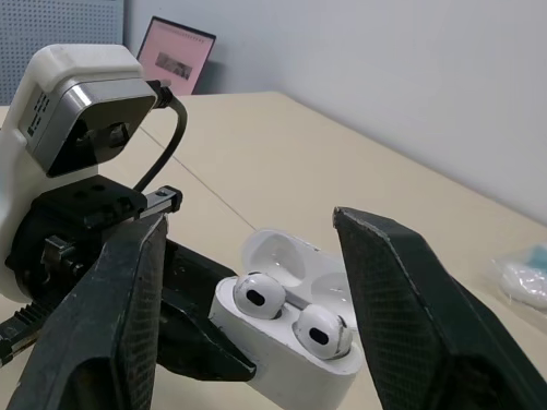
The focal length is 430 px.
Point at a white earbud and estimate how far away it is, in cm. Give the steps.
Location: (258, 292)
Edge pixels: (236, 284), (281, 307)
Apparent size = √((281 - 236)² + (307 - 284)²) = 51 px
Real size ≈ 1.6 cm
Distance from the camera = focal length × real size / apparent size = 430 × 1.6 / 51 = 13.5 cm
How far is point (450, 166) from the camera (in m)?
0.694
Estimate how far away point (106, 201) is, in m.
0.180
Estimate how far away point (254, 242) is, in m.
0.159
